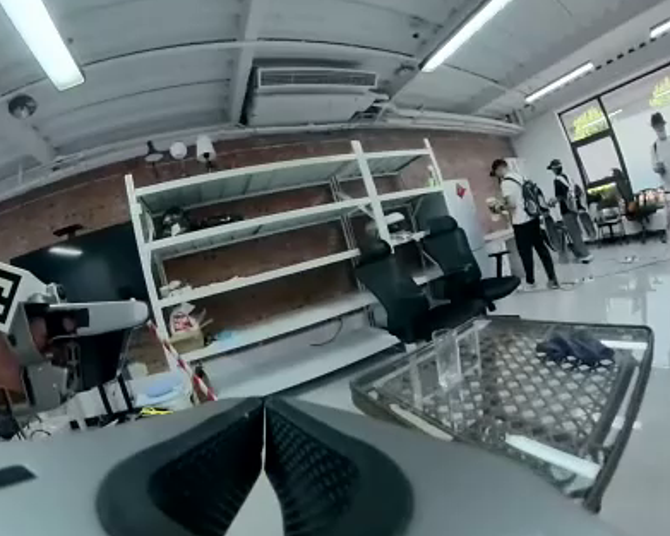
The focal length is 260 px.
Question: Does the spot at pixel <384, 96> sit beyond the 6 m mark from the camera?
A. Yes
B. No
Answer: B.

